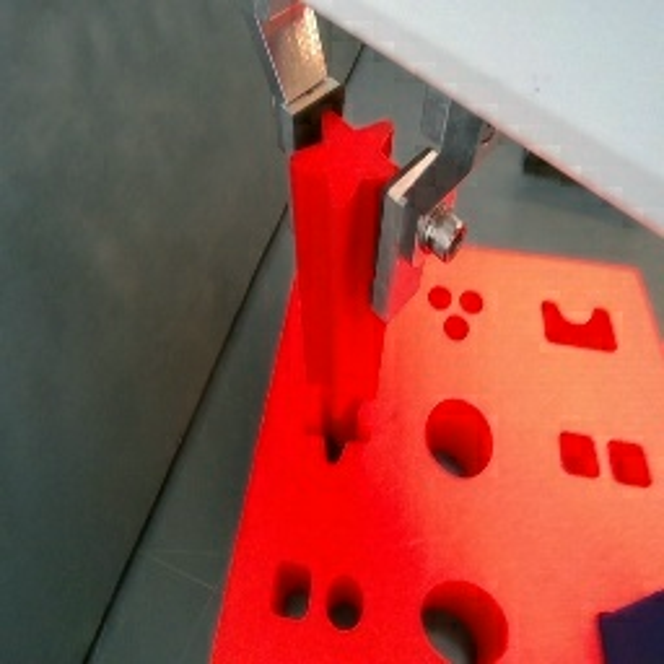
> how far is the surface at (x=265, y=260) from the surface at (x=470, y=335) in real life
(a) 28.7 cm
(b) 7.4 cm
(c) 11.7 cm
(d) 18.3 cm
d
> Which is closer to where the photo was taken from, the surface at (x=304, y=172) or the surface at (x=265, y=260)?
(a) the surface at (x=304, y=172)
(b) the surface at (x=265, y=260)
a
> Camera distance of the surface at (x=582, y=595)?
(a) 18.3 cm
(b) 10.5 cm
a
> Distance of the surface at (x=582, y=595) relative to the surface at (x=304, y=172)?
(a) 9.8 cm
(b) 35.6 cm
(c) 67.9 cm
(d) 18.6 cm
d
> I'd like the distance from the camera to the surface at (x=138, y=224).
(a) 50.6 cm
(b) 27.6 cm
(c) 169.7 cm
(d) 92.6 cm
b
